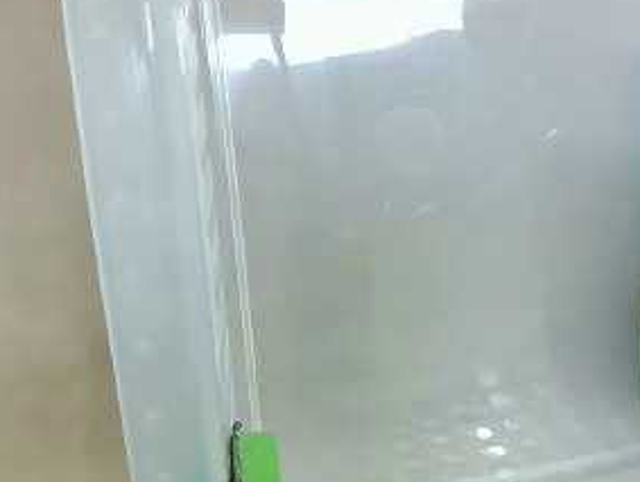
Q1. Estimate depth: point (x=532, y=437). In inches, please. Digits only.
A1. 8.7

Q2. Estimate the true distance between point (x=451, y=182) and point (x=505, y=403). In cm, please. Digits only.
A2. 6.4

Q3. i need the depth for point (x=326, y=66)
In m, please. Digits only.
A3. 0.188

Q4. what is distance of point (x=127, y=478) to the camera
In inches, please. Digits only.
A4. 8.3

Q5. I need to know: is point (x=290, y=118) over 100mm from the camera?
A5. Yes.

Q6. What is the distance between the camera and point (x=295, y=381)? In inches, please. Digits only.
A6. 8.2

